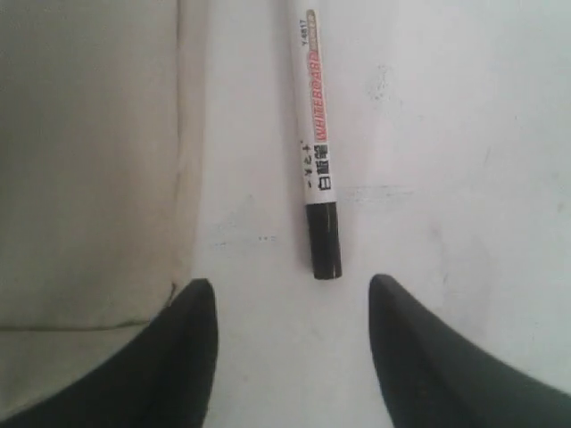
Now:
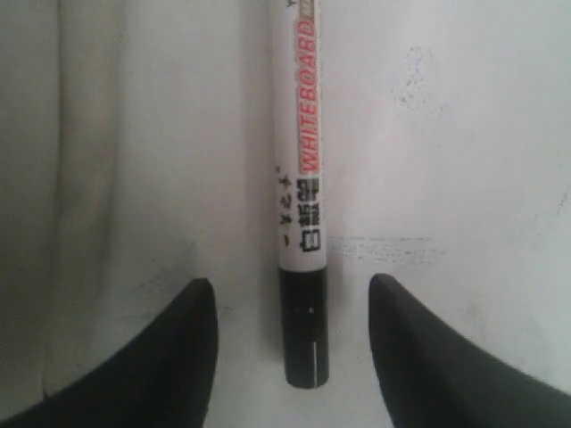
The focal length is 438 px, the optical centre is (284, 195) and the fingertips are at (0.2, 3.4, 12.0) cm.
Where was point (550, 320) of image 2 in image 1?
[488, 236]
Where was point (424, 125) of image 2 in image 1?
[391, 113]
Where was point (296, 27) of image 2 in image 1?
[308, 56]
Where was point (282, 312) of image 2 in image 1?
[309, 232]
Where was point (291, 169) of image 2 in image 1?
[309, 140]
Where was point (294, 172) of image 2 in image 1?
[312, 141]
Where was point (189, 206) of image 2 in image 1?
[247, 169]
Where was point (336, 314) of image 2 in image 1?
[344, 236]
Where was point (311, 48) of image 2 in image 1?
[318, 68]
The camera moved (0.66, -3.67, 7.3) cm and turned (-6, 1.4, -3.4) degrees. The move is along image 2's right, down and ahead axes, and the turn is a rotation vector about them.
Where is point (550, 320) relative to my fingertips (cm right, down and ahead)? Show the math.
In image 1: (488, 236)
Lens distortion: small
Without the rotation = (488, 236) rotated by (6, -1.4, 3.4) degrees = (473, 201)
Disparity in y = 201 - 320 = -119 px
Pixels from centre = 201 - 195 = 6 px
Depth = (focal length * move down - pixels from centre * move ahead) / disparity = (438 * (-3.67) - 6 * 7.3) / (-119) = (-1607.46 - 43.8) / (-119) = -1651.26 / (-119) = 13.9 cm
Right of the camera: about 8.3 cm
Down from the camera: about 3.9 cm
Offset = (right, down, depth) - fingertips = (8.3, 3.9, 13.9) - (0.2, 3.4, 12.0) = (8.1, 0.5, 1.9) cm
Would the fingertips close on that exact spot? no
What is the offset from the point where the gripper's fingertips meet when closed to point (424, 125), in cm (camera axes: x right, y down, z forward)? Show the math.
In image 1: (391, 113)
Lens distortion: small
Without the rotation = (391, 113) rotated by (6, -1.4, 3.4) degrees = (388, 71)
Disparity in y = 71 - 125 = -54 px
Pixels from centre = 71 - 195 = -124 px
Depth = (focal length * move down - pixels from centre * move ahead) / disparity = (438 * (-3.67) - (-124) * 7.3) / (-54) = (-1607.46 - (-905.2)) / (-54) = -702.26 / (-54) = 13.0 cm
Right of the camera = (x - centre x) * depth / focal length = (424 - 284) * 13.0 / 438 = 4.2 cm
Down from the camera = (y - centre y) * depth / focal length = (125 - 195) * 13.0 / 438 = -2.1 cm
Offset = (right, down, depth) - fingertips = (4.2, -2.1, 13.0) - (0.2, 3.4, 12.0) = (4.0, -5.5, 1.0) cm
Would the fingertips close on that exact spot? no
